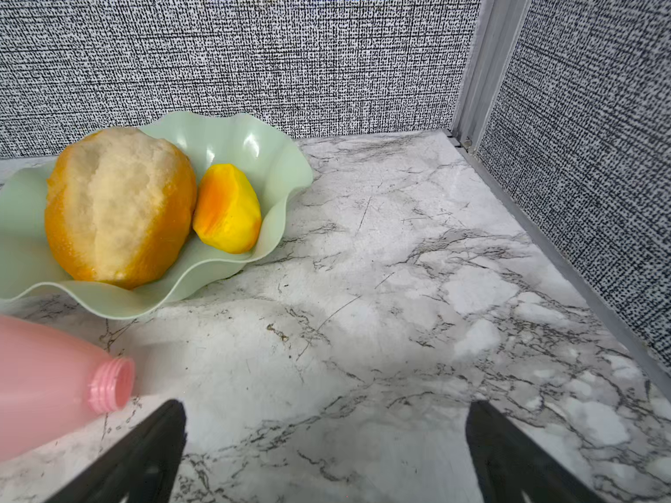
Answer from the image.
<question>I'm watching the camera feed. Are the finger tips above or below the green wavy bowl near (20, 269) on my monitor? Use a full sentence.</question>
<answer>In the camera image, the finger tips are below the green wavy bowl near (20, 269).</answer>
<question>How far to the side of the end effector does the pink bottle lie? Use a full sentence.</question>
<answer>The TCP must translate sideways to align with the pink bottle, by 5.8 inches left.</answer>
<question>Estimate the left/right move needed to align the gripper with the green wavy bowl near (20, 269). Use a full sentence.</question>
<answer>The lateral offset of the green wavy bowl from the gripper fingertips is 7.3 inches left.</answer>
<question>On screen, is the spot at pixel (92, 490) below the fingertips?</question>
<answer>Yes.</answer>
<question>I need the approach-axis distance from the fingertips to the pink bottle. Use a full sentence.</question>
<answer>To be level with the pink bottle, the gripper must still advance 1.3 inches.</answer>
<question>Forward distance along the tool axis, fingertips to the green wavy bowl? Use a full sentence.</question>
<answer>The green wavy bowl lies ahead of the gripper tips, along the gripper axis, by 3.5 inches.</answer>
